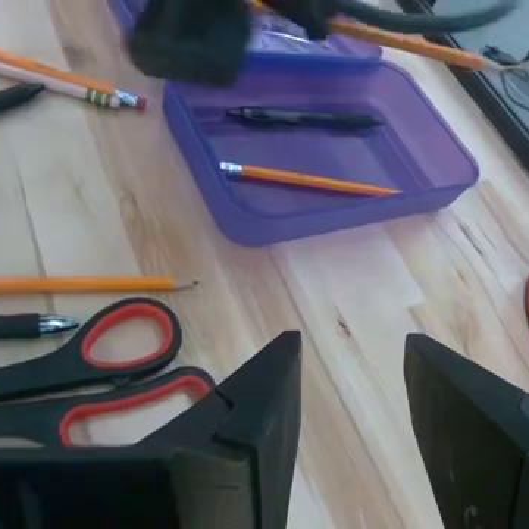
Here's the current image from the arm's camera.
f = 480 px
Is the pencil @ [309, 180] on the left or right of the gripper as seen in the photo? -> left
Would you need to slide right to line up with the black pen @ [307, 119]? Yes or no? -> no
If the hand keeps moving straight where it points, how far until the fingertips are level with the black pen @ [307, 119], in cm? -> 29.2 cm
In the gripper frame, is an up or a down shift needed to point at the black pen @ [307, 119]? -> up
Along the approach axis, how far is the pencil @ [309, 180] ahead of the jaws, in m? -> 0.237 m
